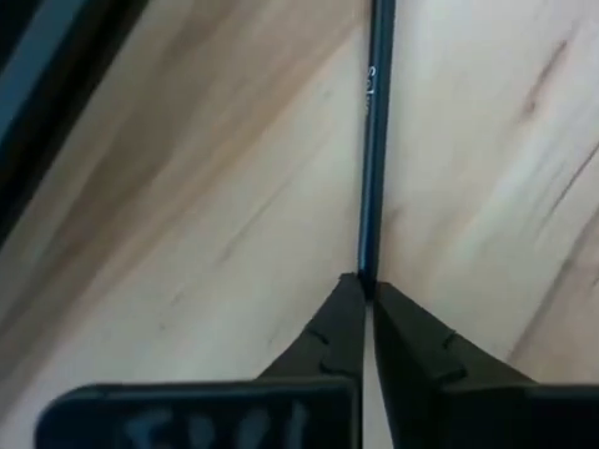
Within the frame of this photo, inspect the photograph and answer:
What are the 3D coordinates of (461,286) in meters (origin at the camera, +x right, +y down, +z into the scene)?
(0.037, 0.014, 0.090)

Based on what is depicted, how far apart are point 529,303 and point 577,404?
65mm

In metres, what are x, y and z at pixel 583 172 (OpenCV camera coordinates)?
(0.065, -0.012, 0.087)

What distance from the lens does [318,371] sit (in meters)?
0.06

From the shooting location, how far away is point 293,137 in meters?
0.08

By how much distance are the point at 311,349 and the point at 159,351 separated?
0.04 metres

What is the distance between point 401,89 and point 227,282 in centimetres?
5.5

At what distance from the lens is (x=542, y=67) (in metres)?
0.08

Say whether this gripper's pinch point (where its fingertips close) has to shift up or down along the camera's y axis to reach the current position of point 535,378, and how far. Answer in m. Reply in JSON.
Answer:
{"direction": "down", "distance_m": 0.019}

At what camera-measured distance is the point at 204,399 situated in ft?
0.12

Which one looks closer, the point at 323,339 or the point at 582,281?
the point at 323,339

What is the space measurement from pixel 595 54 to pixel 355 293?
75 mm

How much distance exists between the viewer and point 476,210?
87 mm

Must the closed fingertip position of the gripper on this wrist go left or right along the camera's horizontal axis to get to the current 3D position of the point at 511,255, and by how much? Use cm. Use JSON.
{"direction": "right", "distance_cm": 2.9}

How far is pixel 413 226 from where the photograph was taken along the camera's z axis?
0.09 m

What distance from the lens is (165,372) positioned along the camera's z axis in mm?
92

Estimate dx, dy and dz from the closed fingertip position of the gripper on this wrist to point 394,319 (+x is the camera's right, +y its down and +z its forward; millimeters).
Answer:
(-1, -1, -29)

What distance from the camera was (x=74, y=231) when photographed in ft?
0.28

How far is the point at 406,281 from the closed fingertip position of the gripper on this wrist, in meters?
0.02

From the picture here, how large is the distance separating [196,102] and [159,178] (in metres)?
0.02

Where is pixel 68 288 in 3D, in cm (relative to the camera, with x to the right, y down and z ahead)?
(-4.8, 1.3, 8.8)

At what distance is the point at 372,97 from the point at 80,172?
0.06 meters

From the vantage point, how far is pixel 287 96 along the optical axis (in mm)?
82
